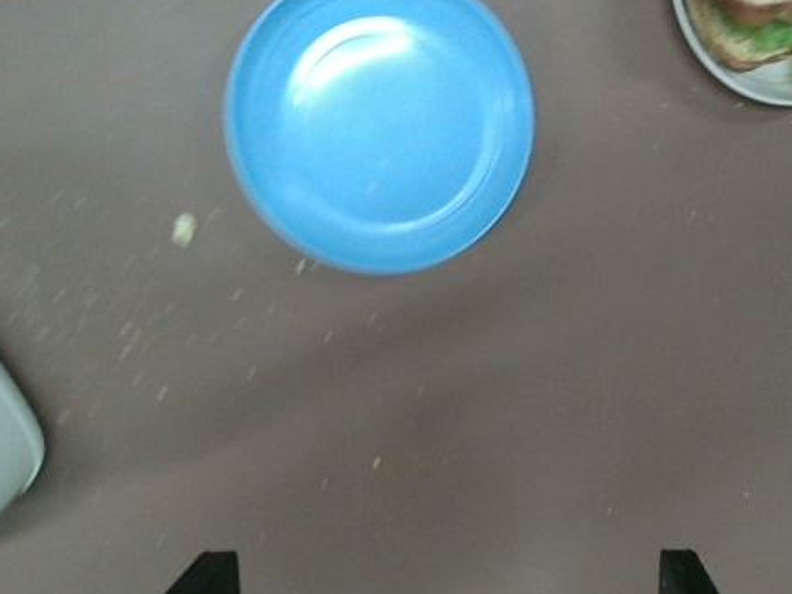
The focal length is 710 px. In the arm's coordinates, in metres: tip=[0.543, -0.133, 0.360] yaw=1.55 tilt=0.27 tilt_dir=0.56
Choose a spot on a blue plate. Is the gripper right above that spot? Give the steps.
Blue plate: pixel (378, 94)
Spot straight below the gripper: (403, 228)
Error right in the image ≈ -0.011 m
Error up in the image ≈ 0.093 m
Image right, in the arm's axes = (cos(yaw), sin(yaw)) = (cos(1.55), sin(1.55)) = (0.021, 1.000)
Image up, in the arm's axes = (-sin(yaw), cos(yaw)) = (-1.000, 0.021)
Move = error right * image right + error up * image up = -0.011 * (0.021, 1.000) + 0.093 * (-1.000, 0.021) = (-0.093, -0.009) m
Target = tip + move = (0.543, -0.133) + (-0.093, -0.009) = (0.450, -0.142) m
Distance to move = sqrt((-0.093)^2 + (-0.009)^2) = 0.093 m
Lined up (within 0.02 m)? 0.093 >= 0.02, so no
